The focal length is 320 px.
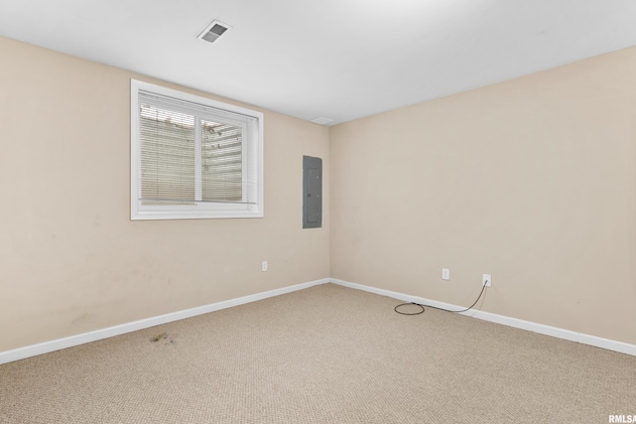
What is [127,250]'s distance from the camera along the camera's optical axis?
2750 millimetres

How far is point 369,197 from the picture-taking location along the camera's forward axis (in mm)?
4061

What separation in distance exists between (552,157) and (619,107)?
519 millimetres

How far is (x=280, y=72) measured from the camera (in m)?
2.75

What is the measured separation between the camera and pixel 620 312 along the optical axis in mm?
2367

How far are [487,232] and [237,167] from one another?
8.85ft

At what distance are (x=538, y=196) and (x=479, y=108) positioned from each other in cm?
100

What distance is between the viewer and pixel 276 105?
11.9 ft

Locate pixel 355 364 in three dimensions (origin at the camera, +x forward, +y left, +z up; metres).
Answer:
(2.18, -0.25, -1.04)

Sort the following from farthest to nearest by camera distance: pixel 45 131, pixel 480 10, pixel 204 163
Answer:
1. pixel 204 163
2. pixel 45 131
3. pixel 480 10

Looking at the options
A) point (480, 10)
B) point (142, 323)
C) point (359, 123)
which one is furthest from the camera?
point (359, 123)

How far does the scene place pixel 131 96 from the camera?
9.03 feet

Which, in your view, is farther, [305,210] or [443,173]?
[305,210]

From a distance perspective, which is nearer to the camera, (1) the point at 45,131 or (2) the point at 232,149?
(1) the point at 45,131

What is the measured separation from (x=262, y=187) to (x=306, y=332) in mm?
1739

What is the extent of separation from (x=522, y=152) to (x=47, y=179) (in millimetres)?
3846

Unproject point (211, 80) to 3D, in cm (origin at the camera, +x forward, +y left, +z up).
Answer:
(291, 98, 121)

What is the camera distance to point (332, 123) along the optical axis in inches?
172

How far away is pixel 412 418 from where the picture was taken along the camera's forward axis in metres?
1.61

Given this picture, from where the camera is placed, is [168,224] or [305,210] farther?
[305,210]

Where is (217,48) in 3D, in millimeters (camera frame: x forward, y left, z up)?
(2352, 745, 1207)

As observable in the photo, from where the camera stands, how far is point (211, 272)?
3.31m

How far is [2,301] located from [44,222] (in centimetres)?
59
